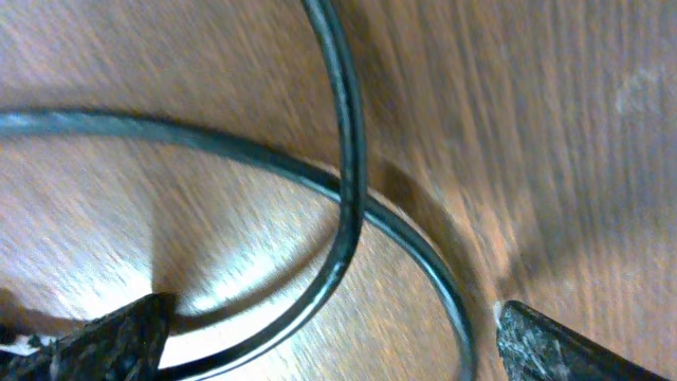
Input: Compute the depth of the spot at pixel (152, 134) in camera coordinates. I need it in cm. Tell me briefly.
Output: 7.8 cm.
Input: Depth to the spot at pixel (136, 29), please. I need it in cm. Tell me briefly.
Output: 7.0 cm or so.
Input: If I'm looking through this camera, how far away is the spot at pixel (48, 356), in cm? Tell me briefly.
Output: Close to 6.0 cm.
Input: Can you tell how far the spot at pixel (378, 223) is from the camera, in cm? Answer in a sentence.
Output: Its depth is about 8.8 cm.
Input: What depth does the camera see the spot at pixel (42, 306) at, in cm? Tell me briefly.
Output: Close to 9.3 cm.
